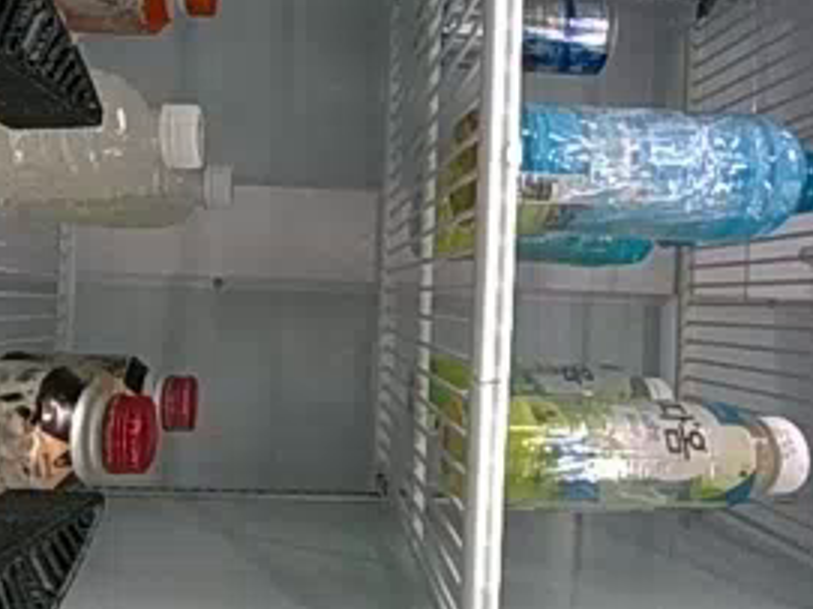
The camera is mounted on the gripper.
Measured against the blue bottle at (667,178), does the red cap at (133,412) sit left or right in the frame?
left
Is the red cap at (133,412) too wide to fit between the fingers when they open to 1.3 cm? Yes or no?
yes
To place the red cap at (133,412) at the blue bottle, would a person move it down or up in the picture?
up
